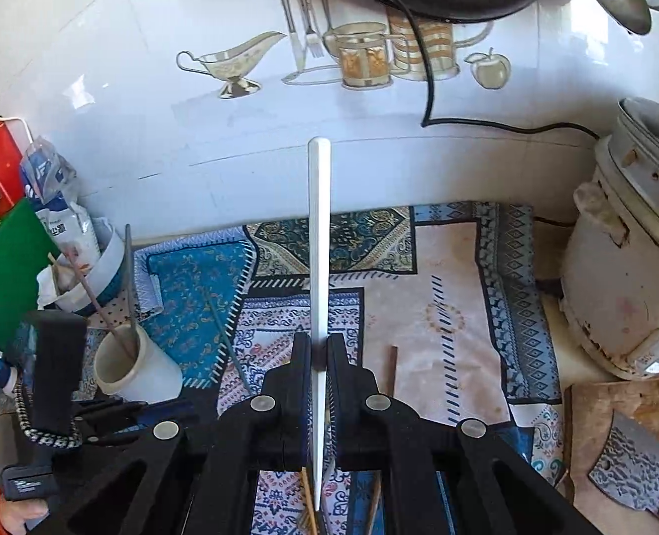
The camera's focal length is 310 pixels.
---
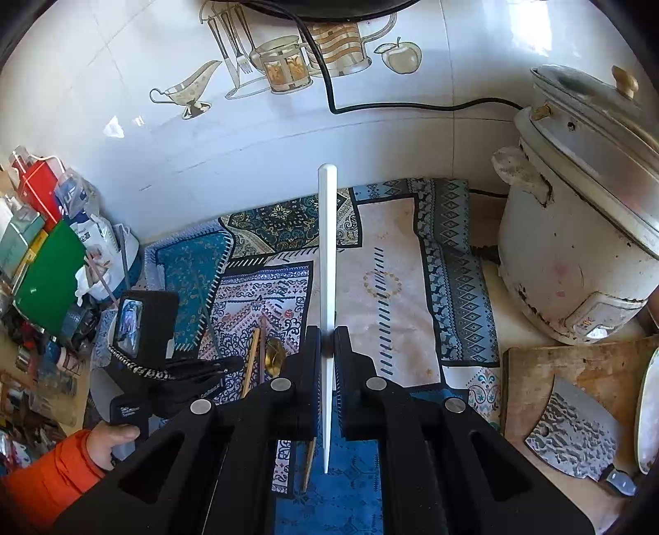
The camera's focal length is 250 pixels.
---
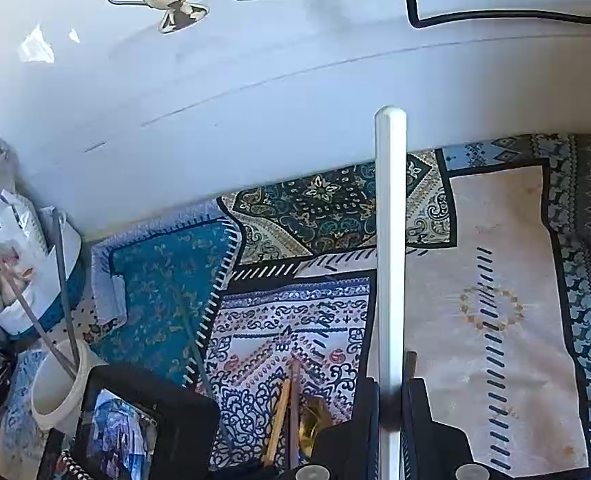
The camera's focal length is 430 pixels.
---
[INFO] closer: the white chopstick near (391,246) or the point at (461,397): The white chopstick near (391,246).
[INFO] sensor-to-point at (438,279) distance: 34 centimeters.
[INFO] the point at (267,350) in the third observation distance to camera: 37 centimeters.
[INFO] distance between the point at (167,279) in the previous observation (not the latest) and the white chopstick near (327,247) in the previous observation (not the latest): 49 centimeters.
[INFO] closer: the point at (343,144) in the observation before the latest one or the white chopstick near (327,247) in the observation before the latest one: The white chopstick near (327,247) in the observation before the latest one.
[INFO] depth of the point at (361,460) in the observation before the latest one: 21 centimeters.
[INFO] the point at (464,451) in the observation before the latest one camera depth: 4 centimeters.
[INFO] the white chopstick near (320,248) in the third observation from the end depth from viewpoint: 10 centimeters.
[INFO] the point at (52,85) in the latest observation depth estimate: 41 centimeters.
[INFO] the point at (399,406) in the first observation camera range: 8 centimeters.
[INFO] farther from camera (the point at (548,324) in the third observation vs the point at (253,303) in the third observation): The point at (253,303) in the third observation.
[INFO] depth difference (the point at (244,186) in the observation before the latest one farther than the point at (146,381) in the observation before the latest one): 25 centimeters.
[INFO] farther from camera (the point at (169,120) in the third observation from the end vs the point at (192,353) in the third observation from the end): The point at (192,353) in the third observation from the end.
